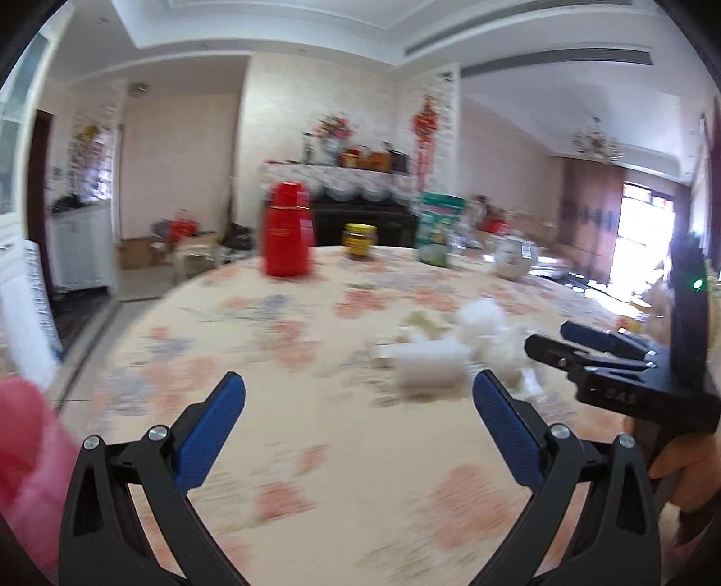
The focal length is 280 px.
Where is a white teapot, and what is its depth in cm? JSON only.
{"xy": [514, 255], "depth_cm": 81.1}
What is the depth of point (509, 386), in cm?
29.2
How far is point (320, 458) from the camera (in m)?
0.217
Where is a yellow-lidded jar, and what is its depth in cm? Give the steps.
Pixel: (359, 236)
Endpoints: (342, 240), (375, 243)
Size in pixels = √((375 − 342)² + (243 − 240)²) = 33 px
Physical size ≈ 10.5 cm
Distance from the camera = focal length × physical size ÷ size in pixels = 280 × 10.5 ÷ 33 = 89.1 cm
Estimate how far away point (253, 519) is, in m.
0.147
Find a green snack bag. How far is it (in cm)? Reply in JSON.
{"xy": [441, 210], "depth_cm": 87.2}
